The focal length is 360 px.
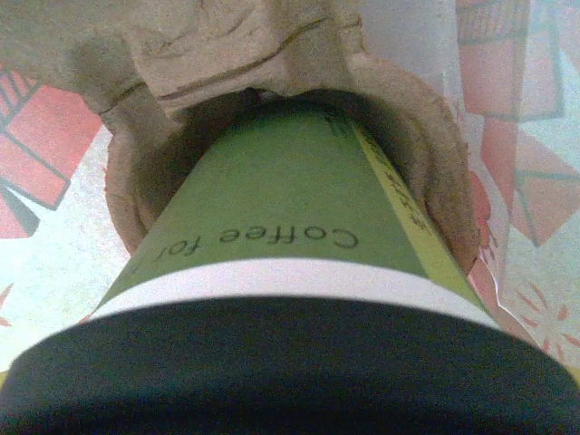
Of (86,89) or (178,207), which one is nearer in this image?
(178,207)

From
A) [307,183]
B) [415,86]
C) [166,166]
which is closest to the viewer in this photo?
[307,183]

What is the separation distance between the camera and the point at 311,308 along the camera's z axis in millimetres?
47

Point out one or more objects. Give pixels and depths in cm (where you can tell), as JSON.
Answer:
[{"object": "takeout coffee", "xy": [273, 218]}, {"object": "brown cardboard carrier", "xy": [227, 54], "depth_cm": 9.6}]

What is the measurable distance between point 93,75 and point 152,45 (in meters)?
0.021

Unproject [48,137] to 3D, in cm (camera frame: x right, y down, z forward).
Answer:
(-9.2, -3.2, 13.5)

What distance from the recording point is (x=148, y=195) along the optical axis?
0.123 metres

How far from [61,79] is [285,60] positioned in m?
0.064

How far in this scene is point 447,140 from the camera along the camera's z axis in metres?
0.103

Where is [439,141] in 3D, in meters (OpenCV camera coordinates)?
(0.044, -0.023, 0.104)

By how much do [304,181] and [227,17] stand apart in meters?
0.052

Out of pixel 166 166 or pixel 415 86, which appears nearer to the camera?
pixel 415 86

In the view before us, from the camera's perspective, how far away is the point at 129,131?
0.355 feet

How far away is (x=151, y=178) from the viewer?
0.121 m

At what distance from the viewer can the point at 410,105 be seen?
0.098 meters

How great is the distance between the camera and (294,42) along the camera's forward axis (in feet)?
0.314

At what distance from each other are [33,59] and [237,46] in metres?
0.058

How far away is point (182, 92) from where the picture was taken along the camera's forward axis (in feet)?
0.326
